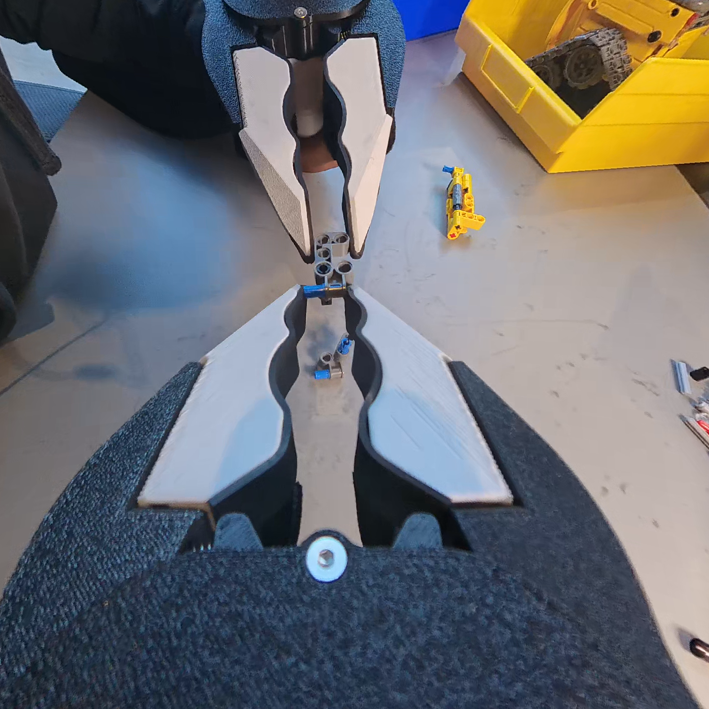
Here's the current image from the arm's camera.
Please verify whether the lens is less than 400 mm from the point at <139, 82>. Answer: yes
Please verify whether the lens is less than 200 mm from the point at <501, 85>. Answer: no
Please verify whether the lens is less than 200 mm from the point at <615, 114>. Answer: no
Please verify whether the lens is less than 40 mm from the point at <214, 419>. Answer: no
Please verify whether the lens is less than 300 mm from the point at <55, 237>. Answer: yes
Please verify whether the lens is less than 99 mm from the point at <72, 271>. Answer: no
